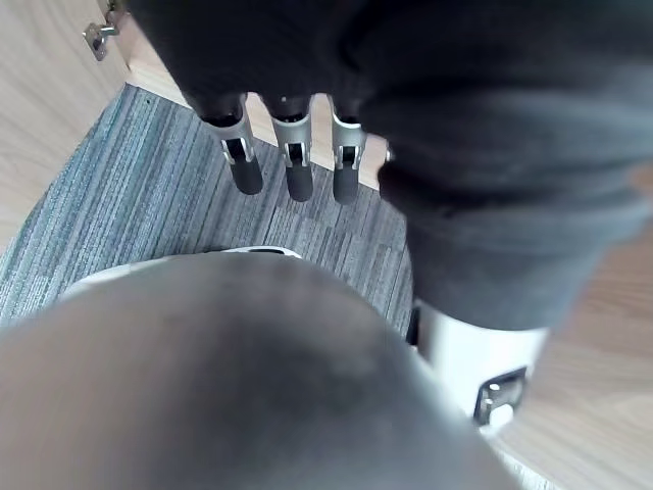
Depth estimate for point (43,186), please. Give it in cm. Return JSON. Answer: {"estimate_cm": 45.2}
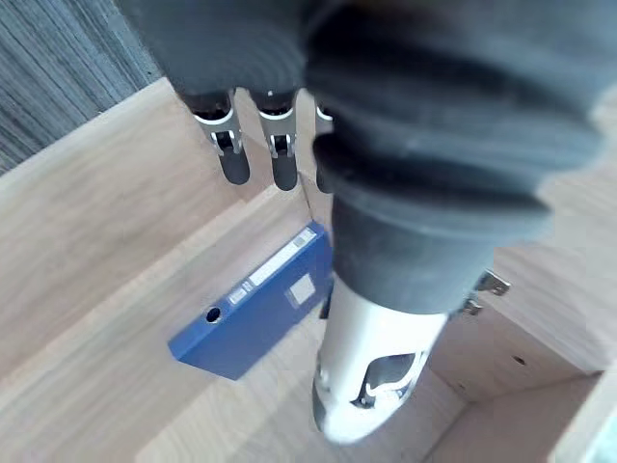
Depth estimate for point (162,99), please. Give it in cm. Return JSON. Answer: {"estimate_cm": 60.4}
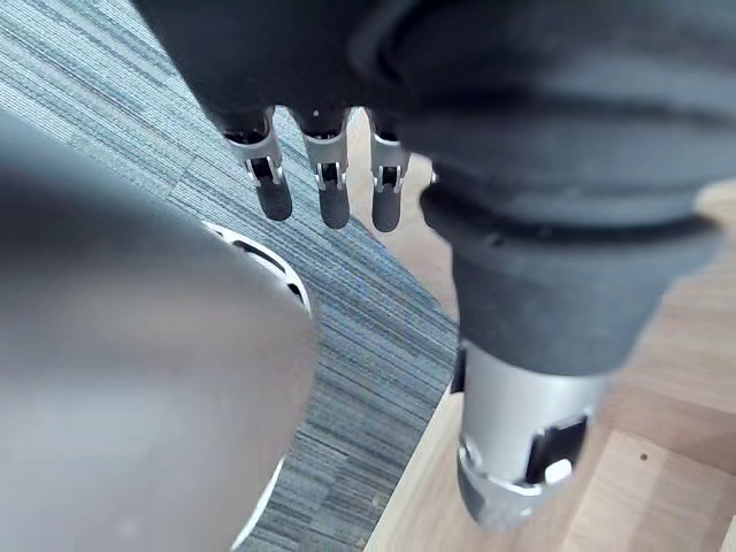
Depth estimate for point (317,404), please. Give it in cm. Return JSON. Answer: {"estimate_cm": 60.4}
